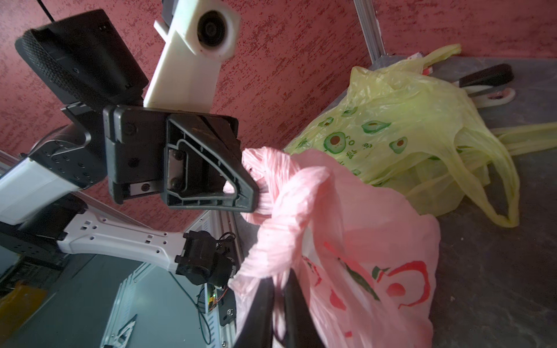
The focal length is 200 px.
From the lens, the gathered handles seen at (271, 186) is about 11.1cm away.
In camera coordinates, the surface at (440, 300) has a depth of 25.9cm.
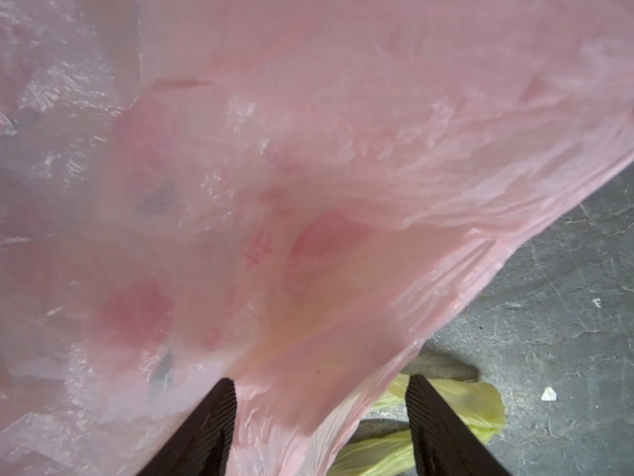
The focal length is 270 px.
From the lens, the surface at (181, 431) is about 7.2cm away.
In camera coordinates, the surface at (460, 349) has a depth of 16.7cm.
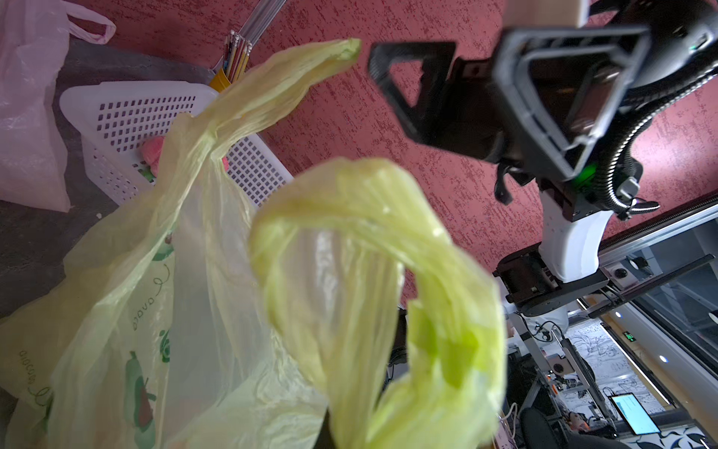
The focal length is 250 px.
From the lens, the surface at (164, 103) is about 38.5cm away.
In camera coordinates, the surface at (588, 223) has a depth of 26.0cm.
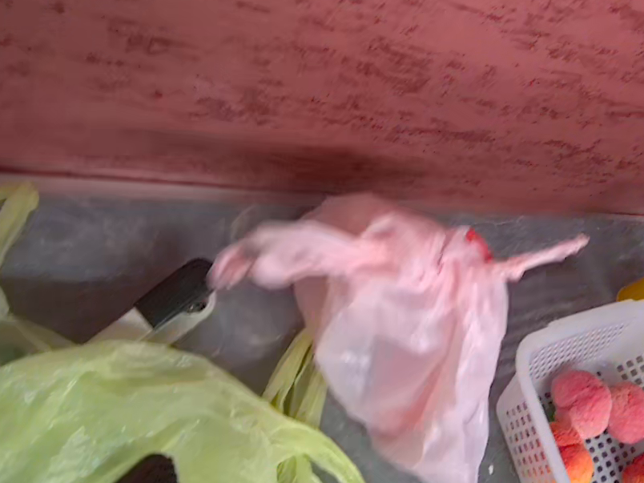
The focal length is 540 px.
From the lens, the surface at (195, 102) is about 48.8cm away.
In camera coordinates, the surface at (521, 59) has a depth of 47.0cm.
